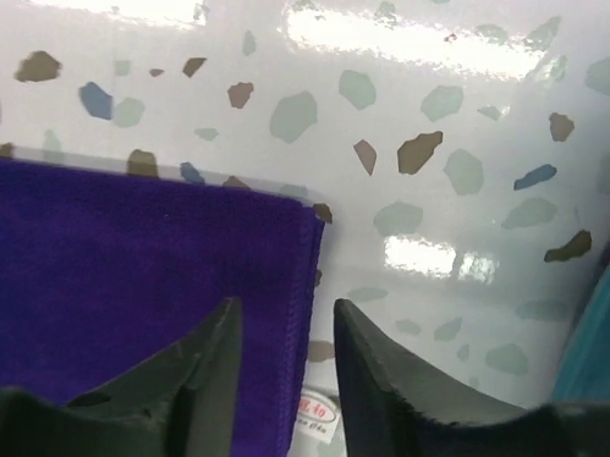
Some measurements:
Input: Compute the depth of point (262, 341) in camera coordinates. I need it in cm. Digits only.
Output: 20.4
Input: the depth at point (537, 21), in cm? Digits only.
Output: 17.3
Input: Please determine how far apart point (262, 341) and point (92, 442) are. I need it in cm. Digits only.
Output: 16.3
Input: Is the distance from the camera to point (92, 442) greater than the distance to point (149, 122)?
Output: no
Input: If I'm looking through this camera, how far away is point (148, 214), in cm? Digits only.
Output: 19.4
